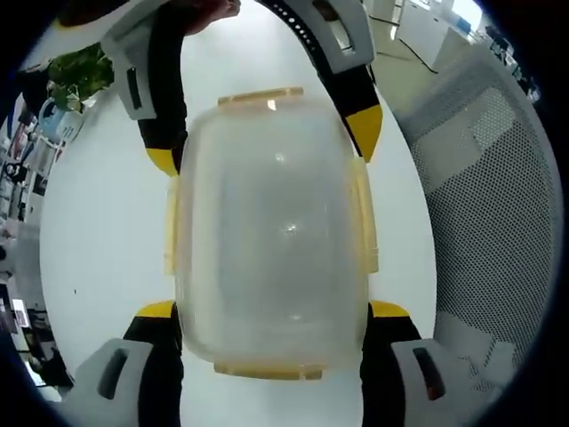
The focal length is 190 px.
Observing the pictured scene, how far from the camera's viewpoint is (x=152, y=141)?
0.301 ft

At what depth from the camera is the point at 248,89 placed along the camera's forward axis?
209 mm

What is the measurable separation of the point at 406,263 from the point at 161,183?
27.8cm

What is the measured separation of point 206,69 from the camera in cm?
23.6

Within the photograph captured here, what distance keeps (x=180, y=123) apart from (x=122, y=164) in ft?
0.761

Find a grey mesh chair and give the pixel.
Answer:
(498, 196)

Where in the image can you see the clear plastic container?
(271, 235)

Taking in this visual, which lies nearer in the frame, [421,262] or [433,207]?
[421,262]

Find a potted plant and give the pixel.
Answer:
(76,76)

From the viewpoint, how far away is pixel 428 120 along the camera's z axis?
0.150 metres

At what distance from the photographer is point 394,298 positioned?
0.453 ft

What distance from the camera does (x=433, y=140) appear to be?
0.517ft

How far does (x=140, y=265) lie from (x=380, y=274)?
0.850ft

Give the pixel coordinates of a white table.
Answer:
(98, 222)

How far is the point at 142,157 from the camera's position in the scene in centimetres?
20.8

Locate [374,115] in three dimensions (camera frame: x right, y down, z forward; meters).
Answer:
(0.049, -0.052, 0.078)

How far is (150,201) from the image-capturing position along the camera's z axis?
0.189 meters

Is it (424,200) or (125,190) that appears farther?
(125,190)

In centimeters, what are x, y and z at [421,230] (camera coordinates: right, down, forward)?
(14.0, 1.5, 14.7)

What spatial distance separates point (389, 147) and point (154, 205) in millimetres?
275

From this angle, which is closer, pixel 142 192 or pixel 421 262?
pixel 421 262
